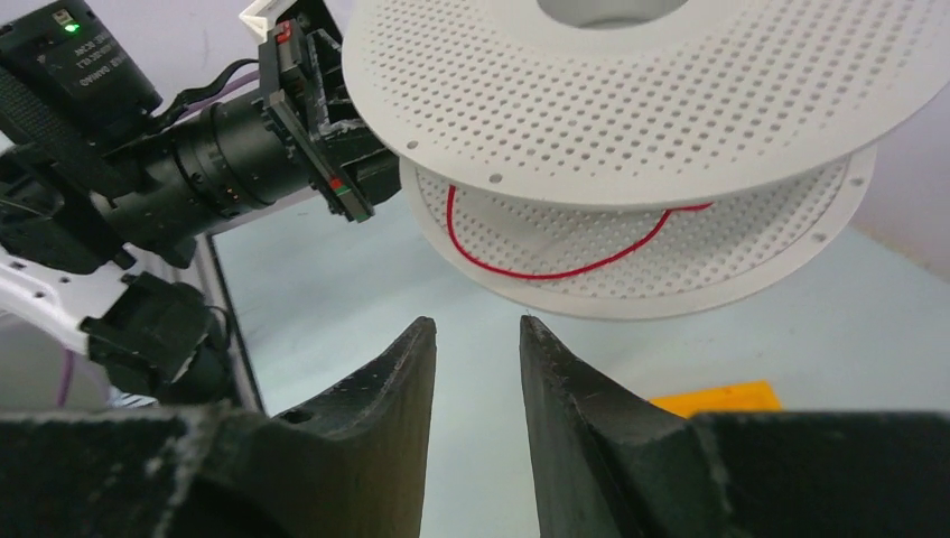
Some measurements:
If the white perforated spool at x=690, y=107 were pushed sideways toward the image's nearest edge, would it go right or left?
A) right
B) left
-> A
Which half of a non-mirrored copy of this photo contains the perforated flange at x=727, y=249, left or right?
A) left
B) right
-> B
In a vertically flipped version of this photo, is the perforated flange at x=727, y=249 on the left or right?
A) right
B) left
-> A
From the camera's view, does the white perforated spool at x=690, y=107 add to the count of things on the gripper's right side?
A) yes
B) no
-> A
